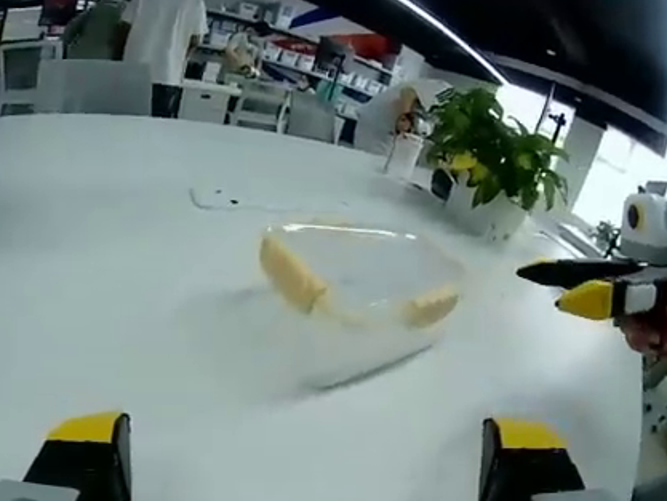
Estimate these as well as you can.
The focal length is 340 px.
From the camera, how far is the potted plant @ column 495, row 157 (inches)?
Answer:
26.6 inches
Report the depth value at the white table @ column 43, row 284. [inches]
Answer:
7.6 inches
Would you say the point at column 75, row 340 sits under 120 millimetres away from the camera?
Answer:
no
